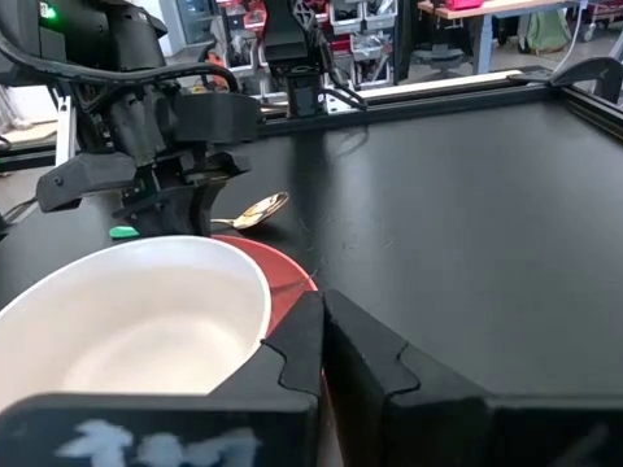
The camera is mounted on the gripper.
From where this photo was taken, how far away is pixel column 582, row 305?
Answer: 30.1cm
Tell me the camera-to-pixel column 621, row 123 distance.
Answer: 51.2cm
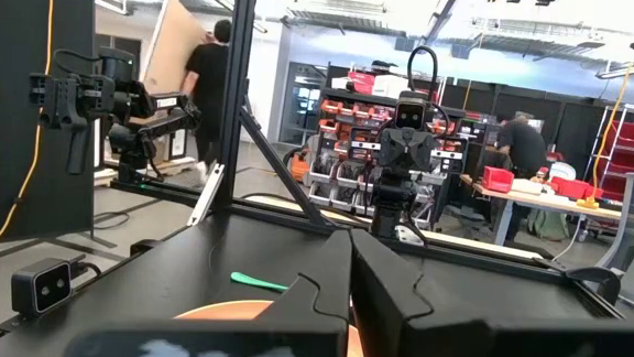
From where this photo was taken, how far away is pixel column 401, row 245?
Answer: 72.8cm
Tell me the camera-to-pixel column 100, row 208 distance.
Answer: 275.8cm
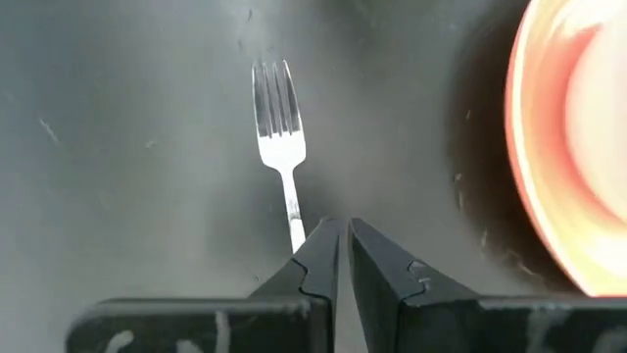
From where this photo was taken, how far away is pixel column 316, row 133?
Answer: 16.3cm
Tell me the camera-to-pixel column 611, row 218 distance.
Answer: 16.3cm
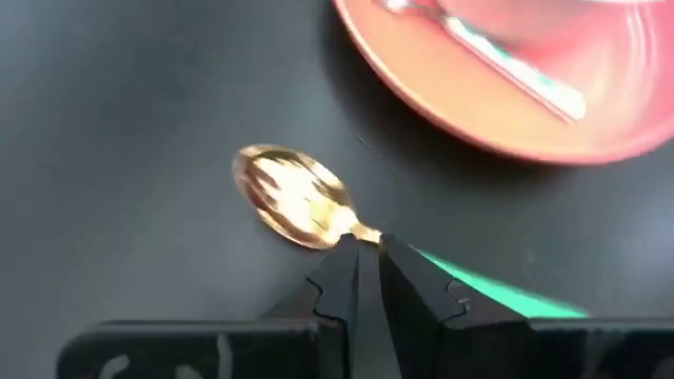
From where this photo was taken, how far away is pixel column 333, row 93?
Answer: 20.0cm
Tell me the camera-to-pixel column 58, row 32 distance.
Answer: 18.6cm
